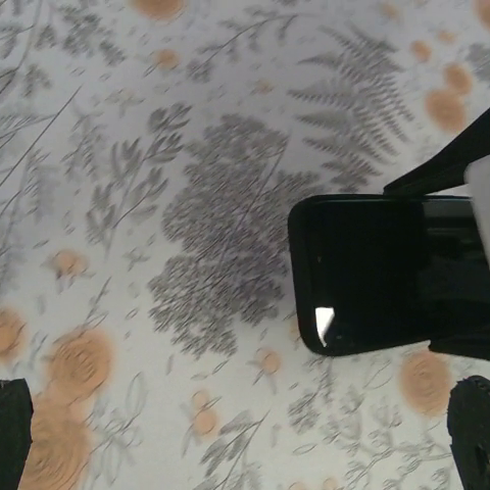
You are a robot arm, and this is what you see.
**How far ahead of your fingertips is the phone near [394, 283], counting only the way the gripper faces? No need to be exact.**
About 11 centimeters

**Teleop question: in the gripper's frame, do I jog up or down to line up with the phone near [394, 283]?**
Down

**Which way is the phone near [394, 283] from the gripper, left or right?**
Right

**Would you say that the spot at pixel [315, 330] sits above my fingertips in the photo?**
Yes

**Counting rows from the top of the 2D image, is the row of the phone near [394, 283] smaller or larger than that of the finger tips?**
Smaller

